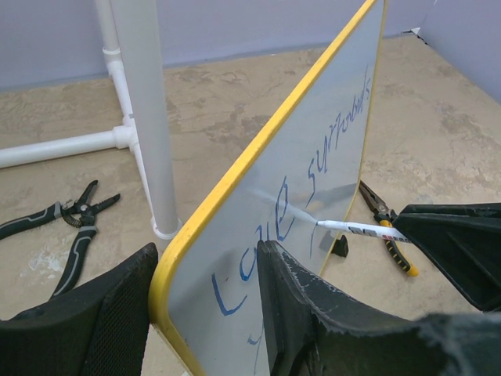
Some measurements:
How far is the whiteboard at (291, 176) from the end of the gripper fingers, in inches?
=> about 3.4 inches
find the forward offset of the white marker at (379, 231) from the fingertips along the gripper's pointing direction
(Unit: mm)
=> about 76 millimeters
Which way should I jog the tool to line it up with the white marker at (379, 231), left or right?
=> right
